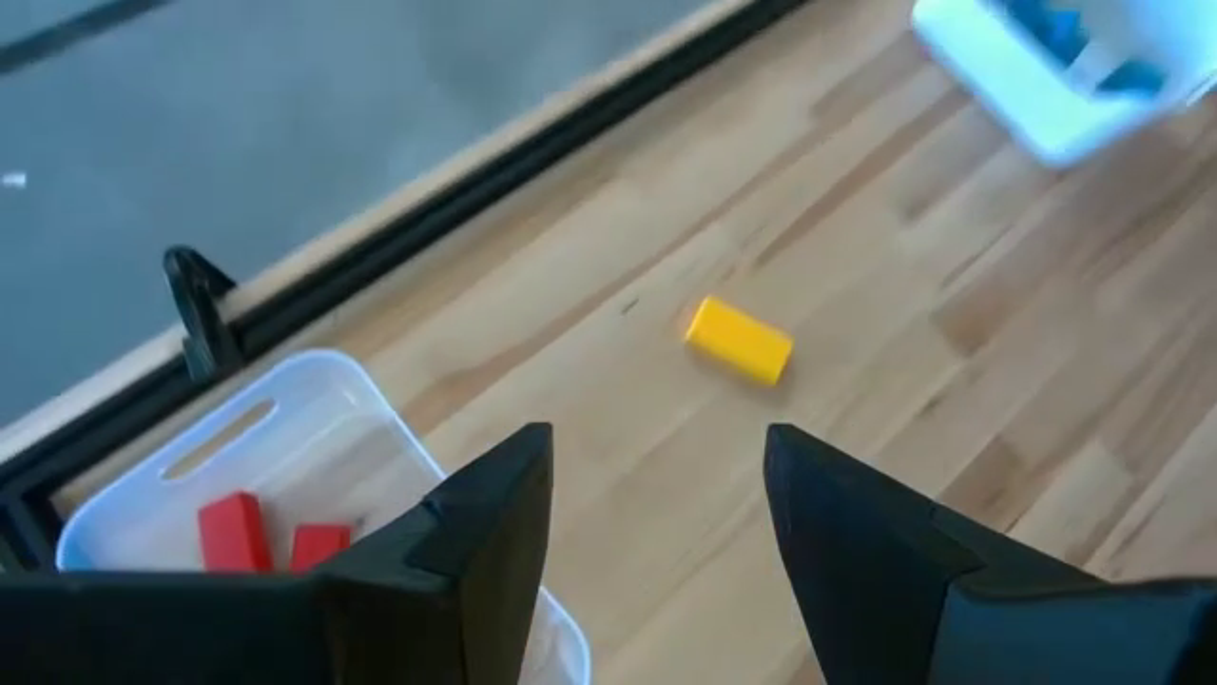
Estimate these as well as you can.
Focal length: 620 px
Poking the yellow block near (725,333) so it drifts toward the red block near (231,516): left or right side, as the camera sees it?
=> right
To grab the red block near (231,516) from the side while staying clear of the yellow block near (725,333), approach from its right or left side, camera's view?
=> left
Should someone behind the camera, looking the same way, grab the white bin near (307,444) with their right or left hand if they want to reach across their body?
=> right
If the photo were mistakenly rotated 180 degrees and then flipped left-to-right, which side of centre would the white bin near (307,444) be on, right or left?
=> left
